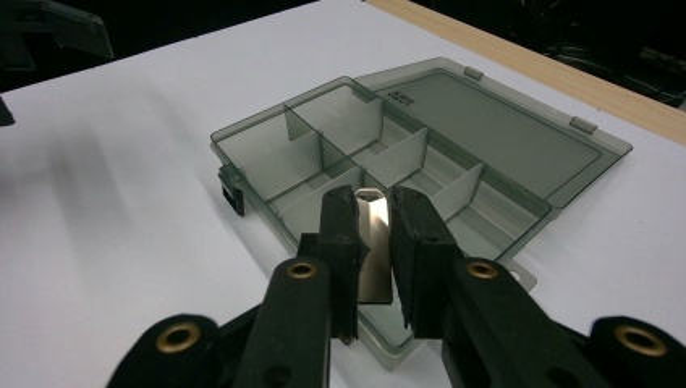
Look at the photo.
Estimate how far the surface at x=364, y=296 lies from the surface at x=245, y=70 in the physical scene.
14.6 in

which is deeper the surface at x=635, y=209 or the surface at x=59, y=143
The surface at x=59, y=143

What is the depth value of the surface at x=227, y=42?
17.4 in

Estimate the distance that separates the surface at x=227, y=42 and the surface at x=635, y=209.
17.7 in

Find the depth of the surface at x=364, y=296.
3.3 in

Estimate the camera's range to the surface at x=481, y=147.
11.6 in

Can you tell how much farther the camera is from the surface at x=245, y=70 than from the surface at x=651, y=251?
6.6 in

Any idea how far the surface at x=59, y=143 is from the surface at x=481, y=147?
14.9 in

